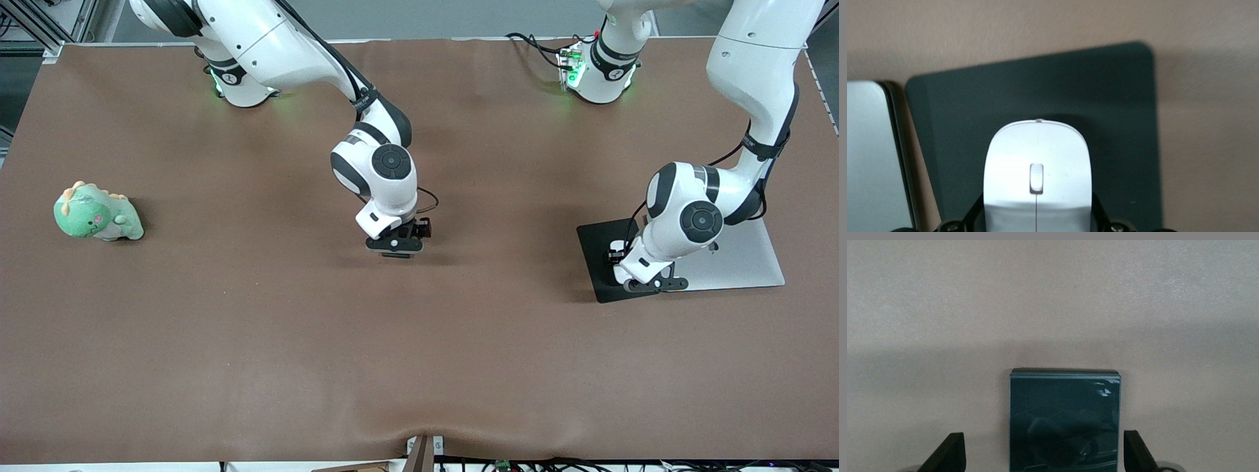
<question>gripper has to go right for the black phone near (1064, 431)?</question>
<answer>Yes</answer>
